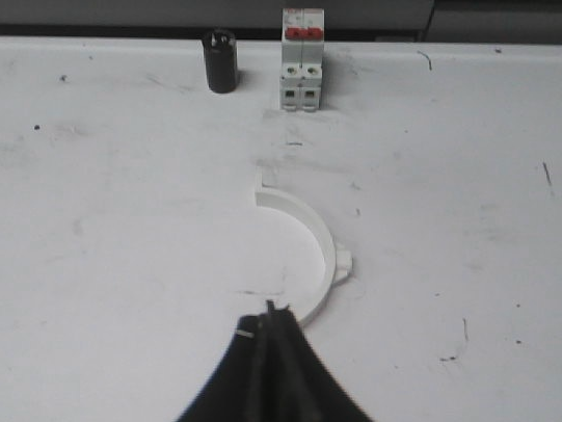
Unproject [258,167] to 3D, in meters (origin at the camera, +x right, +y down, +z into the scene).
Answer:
(-0.020, -0.037, 0.439)

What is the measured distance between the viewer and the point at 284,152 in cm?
44.8

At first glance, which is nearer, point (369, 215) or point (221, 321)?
point (221, 321)

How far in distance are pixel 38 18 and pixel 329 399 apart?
1.825 feet

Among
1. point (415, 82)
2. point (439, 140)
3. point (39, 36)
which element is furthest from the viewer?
point (39, 36)

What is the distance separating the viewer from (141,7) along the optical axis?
1.660 ft

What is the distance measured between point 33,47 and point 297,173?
308 mm

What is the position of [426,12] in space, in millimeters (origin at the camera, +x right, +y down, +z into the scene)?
(140, -192, 506)

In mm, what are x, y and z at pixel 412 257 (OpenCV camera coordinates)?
(100, 35, 394)

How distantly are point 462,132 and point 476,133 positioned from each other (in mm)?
11

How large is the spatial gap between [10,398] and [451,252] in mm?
327

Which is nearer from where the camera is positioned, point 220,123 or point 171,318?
point 171,318

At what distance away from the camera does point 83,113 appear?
468mm

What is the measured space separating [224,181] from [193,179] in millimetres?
27

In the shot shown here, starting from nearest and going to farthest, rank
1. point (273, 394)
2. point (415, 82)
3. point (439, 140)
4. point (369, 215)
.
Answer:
point (273, 394), point (369, 215), point (439, 140), point (415, 82)

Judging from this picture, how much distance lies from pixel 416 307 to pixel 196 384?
0.163m

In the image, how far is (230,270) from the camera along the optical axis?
38.6cm

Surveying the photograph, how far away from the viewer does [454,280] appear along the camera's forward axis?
0.384 meters

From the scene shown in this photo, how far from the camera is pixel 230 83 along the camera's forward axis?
47.8cm

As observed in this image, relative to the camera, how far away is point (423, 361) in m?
0.351

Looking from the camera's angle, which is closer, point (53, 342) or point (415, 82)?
point (53, 342)

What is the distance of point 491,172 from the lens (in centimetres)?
43.8

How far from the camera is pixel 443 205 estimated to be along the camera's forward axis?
16.51 inches
